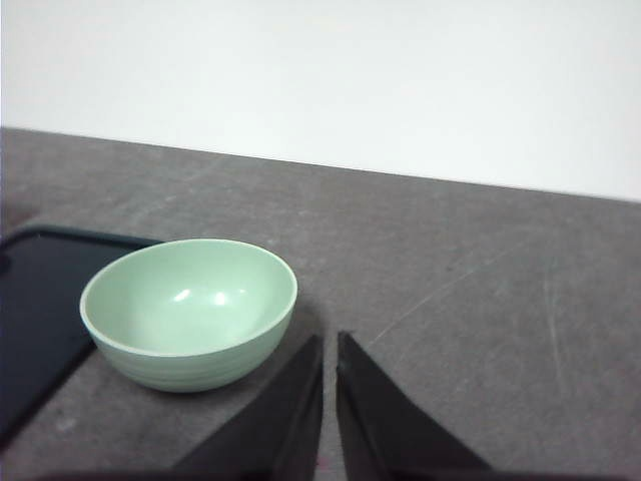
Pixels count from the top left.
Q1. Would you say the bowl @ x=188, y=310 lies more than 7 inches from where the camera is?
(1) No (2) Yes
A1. (2)

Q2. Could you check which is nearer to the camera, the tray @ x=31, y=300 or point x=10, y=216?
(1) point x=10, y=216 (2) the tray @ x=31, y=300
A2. (2)

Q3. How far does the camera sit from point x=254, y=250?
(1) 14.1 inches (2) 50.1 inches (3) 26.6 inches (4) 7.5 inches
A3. (1)

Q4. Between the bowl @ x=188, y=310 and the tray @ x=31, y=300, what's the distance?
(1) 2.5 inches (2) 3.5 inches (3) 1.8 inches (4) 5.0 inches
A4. (4)

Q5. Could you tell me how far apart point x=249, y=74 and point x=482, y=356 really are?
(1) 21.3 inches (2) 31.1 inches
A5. (1)

